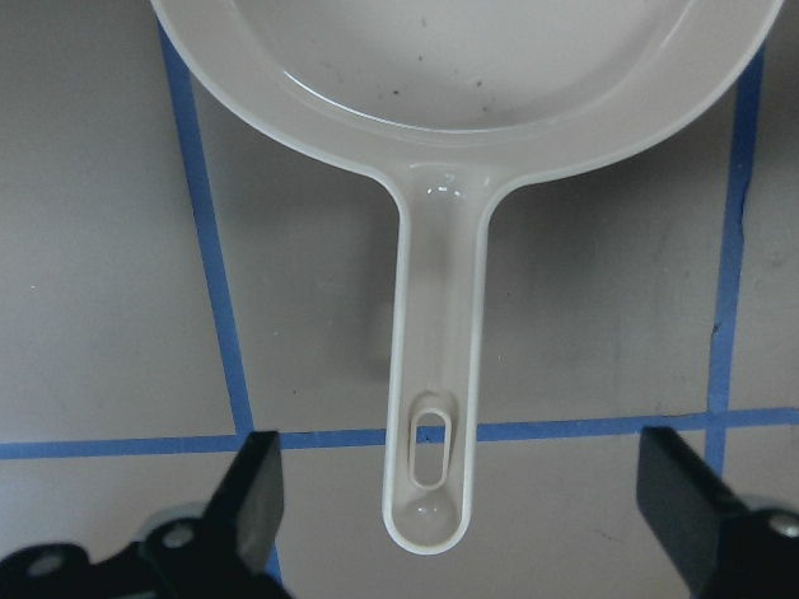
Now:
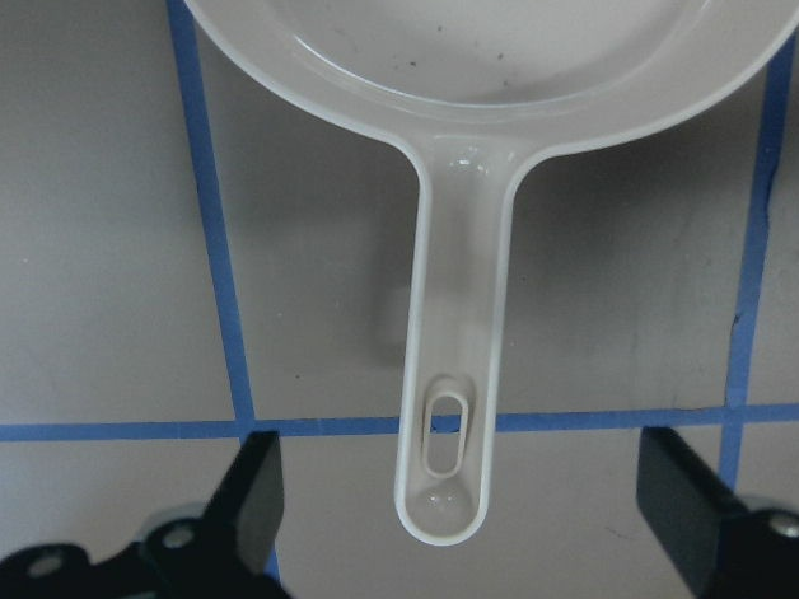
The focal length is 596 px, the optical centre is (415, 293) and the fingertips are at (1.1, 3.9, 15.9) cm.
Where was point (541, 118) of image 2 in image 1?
[517, 144]
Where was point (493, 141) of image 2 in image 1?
[469, 168]
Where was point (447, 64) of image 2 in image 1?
[428, 91]
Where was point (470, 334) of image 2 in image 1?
[451, 352]
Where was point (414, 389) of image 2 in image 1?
[398, 407]
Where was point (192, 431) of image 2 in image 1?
[195, 446]
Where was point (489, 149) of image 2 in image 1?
[465, 176]
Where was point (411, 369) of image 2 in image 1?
[395, 387]
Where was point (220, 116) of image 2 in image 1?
[214, 147]
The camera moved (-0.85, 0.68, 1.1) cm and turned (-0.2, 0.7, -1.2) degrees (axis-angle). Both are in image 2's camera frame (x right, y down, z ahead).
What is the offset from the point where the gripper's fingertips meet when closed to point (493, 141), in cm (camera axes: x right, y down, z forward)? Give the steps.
Match in image 1: (469, 168)
Lens distortion: small
Corrected for the turn = (469, 168) rotated by (0.2, -0.7, 1.2) degrees = (464, 167)
Parallax in x = 464 - 493 = -29 px
Pixels from centre = 464 - 415 = 49 px
Depth = (focal length * move right - pixels from centre * move ahead) / parallax = (596 * (-0.85) - 49 * 1.1) / (-29) = (-506.6 - 53.9) / (-29) = -560.5 / (-29) = 19.3 cm
Right of the camera = (x - centre x) * depth / focal length = (493 - 415) * 19.3 / 596 = 2.5 cm
Down from the camera = (y - centre y) * depth / focal length = (141 - 293) * 19.3 / 596 = -4.9 cm
From the fingertips = (right, down, depth) - fingertips = (2.5, -4.9, 19.3) - (1.1, 3.9, 15.9) = (1.4, -8.8, 3.4) cm
Between the fingers? no
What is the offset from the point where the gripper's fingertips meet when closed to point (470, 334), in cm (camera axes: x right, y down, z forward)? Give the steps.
Match in image 1: (451, 352)
Lens distortion: small
Corrected for the turn = (451, 352) rotated by (0.2, -0.7, 1.2) degrees = (442, 351)
Parallax in x = 442 - 470 = -28 px
Pixels from centre = 442 - 415 = 27 px
Depth = (focal length * move right - pixels from centre * move ahead) / parallax = (596 * (-0.85) - 27 * 1.1) / (-28) = (-506.6 - 29.7) / (-28) = -536.3 / (-28) = 19.2 cm
Right of the camera = (x - centre x) * depth / focal length = (470 - 415) * 19.2 / 596 = 1.8 cm
Down from the camera = (y - centre y) * depth / focal length = (334 - 293) * 19.2 / 596 = 1.3 cm
From the fingertips = (right, down, depth) - fingertips = (1.8, 1.3, 19.2) - (1.1, 3.9, 15.9) = (0.7, -2.6, 3.3) cm
Between the fingers? no
